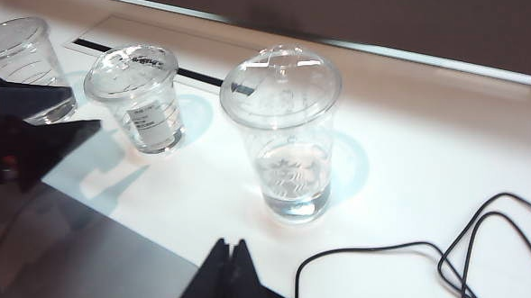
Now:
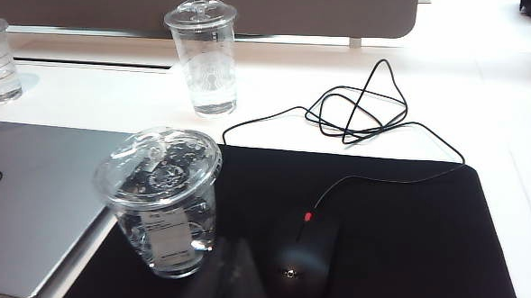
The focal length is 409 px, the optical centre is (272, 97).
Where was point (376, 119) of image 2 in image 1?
out of view
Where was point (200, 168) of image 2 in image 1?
out of view
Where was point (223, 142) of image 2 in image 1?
[293, 294]
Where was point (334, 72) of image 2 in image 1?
[500, 152]
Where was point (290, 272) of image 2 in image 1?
out of view
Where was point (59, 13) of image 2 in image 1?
out of view
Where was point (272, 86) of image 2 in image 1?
[390, 166]
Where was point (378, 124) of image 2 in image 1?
out of view
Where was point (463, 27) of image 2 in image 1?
out of view
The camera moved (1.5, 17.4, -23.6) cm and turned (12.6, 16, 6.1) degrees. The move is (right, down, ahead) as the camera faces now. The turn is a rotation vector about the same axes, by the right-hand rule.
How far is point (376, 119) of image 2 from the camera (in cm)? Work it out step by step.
In image 1: out of view, so can't triangulate
Estimated depth ≈ 55.1 cm
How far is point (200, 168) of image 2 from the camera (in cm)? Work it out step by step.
In image 1: out of view, so can't triangulate
Estimated depth ≈ 31.5 cm
